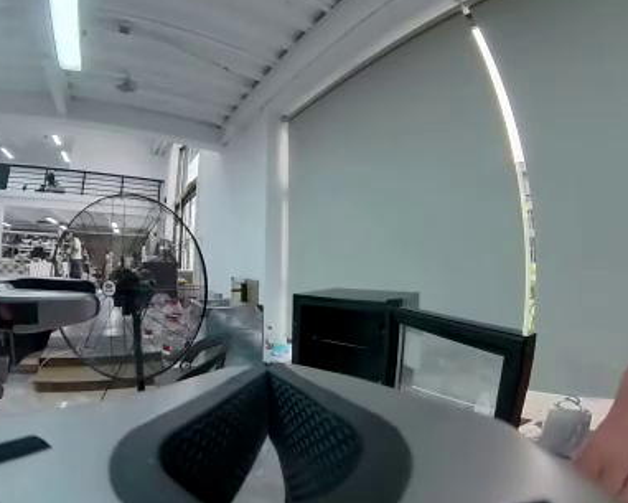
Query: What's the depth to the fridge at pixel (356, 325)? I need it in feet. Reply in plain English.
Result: Close to 3.0 ft.
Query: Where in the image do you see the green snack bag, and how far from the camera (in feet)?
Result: The camera can't see the green snack bag from here.
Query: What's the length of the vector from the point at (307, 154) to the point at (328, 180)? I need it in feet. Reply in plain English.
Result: Looks like 1.3 ft.
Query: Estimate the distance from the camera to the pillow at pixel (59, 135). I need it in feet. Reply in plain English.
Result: This image doesn't seem to have a pillow in it.
